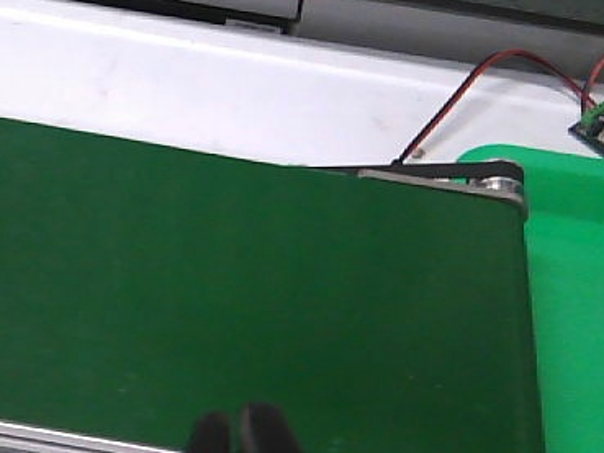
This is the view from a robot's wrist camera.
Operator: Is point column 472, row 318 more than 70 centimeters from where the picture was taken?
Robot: No
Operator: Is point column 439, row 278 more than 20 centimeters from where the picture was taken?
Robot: Yes
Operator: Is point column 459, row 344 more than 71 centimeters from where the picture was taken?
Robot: No
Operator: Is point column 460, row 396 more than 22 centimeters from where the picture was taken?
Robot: Yes
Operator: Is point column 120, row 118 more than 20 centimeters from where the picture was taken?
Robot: Yes
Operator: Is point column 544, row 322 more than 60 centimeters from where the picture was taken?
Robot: No
